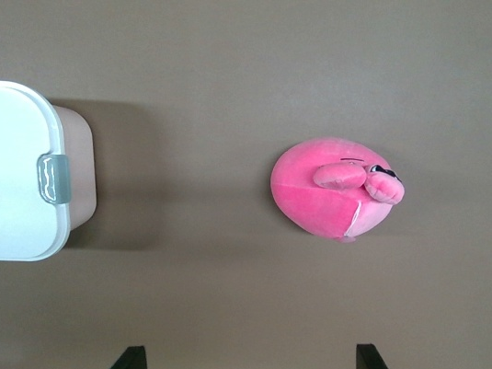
To move the lid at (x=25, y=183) toward the frame edge it is already nearest, should the wrist yaw left or right?
right

Suppose a sheet of paper hides the photo's right half. Would most of the toy be hidden?
yes

If you listed the objects in the order a Hebrew reader scans a line, which comes first, the lid or the toy?
the toy

